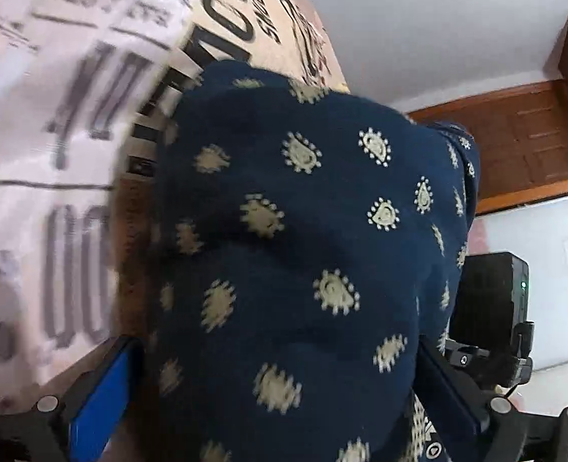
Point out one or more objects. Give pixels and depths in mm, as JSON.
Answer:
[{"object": "printed bedspread", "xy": [20, 178], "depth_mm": 85}, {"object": "navy patterned garment", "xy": [298, 279], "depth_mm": 82}]

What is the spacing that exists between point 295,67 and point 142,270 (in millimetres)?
177

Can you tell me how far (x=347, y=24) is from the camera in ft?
4.386

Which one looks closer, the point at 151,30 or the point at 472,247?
the point at 151,30

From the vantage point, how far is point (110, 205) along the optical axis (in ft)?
0.387

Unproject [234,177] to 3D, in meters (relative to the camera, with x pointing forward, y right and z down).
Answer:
(0.089, -0.014, -0.016)

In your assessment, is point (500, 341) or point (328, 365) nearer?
point (328, 365)

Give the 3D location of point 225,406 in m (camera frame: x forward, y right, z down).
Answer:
(0.073, -0.016, 0.047)

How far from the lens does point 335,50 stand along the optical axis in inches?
60.29

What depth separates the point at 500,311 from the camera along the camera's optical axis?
198 mm

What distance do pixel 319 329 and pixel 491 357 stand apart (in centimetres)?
16.6

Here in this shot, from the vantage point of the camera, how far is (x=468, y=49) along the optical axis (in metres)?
1.439

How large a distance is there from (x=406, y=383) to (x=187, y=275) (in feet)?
0.249

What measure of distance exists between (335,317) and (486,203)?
1.356 m

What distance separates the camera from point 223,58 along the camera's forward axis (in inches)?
5.38

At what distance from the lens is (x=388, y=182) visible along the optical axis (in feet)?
0.311

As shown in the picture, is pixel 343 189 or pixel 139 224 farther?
pixel 139 224

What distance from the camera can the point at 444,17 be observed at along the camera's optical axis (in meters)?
1.220
